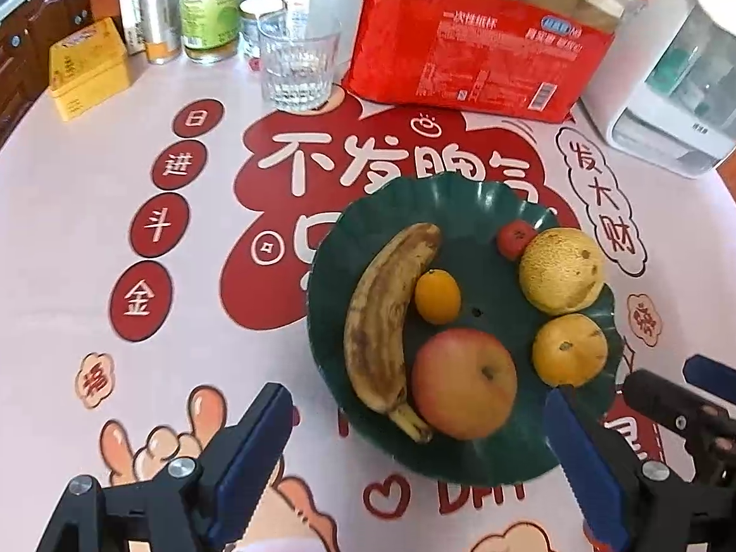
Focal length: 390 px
Estimate the distance from the camera to the round orange. Use inches.

The camera is 9.3 inches from the round orange.

Can I get the width of the red-yellow apple, in inches?

Around 2.4 inches, I'd say.

Of the dark green scalloped plate and the rough pale yellow pear, which one is farther from the camera?

the dark green scalloped plate

When you look at this picture and think about how far things are from the camera, which would you say is nearer, the small red tomato or the brown-spotted yellow banana?

That's the brown-spotted yellow banana.

